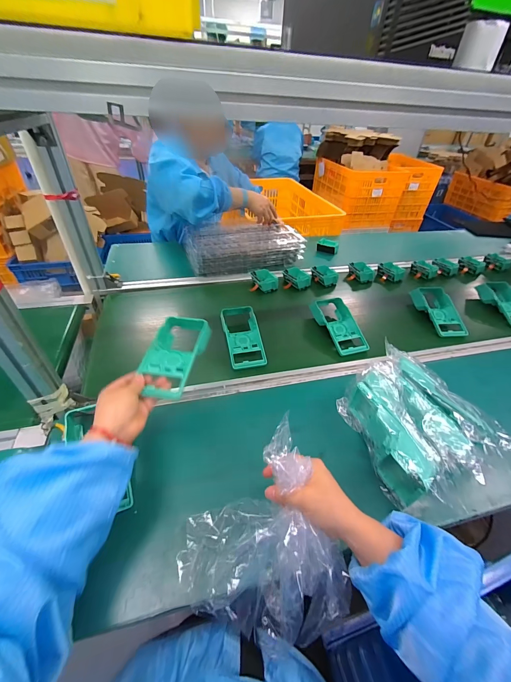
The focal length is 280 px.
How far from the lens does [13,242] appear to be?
5.340 feet

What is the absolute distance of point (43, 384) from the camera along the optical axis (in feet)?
1.485

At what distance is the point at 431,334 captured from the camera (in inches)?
30.67

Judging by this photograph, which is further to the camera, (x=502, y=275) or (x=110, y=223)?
(x=110, y=223)

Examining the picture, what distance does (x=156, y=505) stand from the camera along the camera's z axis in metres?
0.419

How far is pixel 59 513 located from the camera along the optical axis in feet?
0.931

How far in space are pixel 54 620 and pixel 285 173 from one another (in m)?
2.834

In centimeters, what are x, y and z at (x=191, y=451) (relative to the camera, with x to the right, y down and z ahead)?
(-10.8, 18.7, 48.0)

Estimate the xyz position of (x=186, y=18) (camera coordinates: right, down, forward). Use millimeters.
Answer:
(-66, -306, 269)

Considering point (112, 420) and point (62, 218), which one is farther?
point (62, 218)

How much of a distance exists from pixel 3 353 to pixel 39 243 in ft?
5.628

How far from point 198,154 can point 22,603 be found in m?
1.326

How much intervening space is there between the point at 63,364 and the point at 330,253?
3.134ft

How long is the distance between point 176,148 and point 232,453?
1.114 m

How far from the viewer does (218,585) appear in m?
0.342

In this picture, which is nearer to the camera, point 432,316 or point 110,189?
point 432,316

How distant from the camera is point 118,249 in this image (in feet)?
3.600

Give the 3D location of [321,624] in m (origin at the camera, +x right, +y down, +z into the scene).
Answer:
(0.076, 0.326, 0.326)

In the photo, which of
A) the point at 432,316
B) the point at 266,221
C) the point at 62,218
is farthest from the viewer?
the point at 266,221

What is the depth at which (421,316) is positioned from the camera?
0.831 metres

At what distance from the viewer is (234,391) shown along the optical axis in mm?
584

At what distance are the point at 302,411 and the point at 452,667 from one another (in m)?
0.356

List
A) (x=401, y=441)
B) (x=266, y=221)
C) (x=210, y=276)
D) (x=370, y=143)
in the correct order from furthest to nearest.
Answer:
(x=370, y=143), (x=266, y=221), (x=210, y=276), (x=401, y=441)
